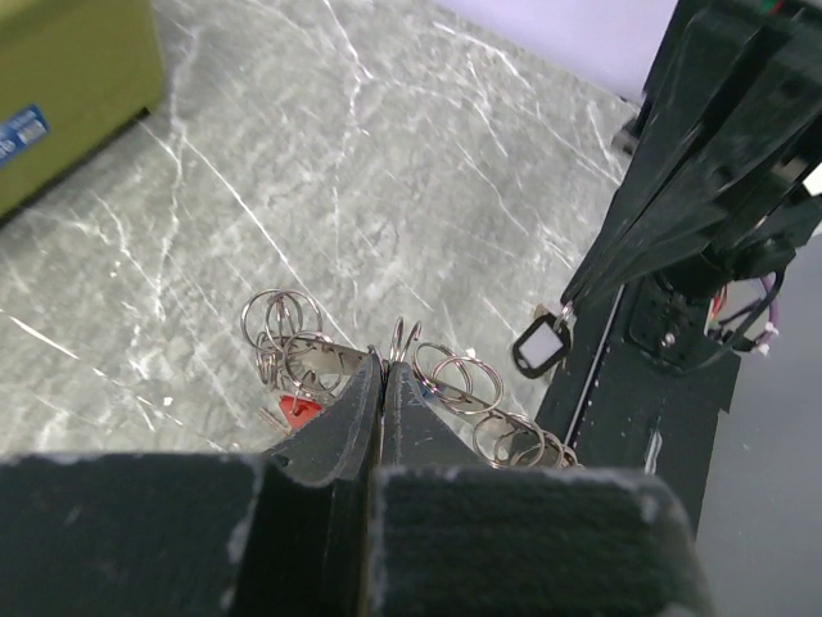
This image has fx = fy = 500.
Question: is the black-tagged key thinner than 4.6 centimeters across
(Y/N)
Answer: Y.

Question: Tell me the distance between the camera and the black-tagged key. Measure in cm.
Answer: Approximately 24.1 centimeters.

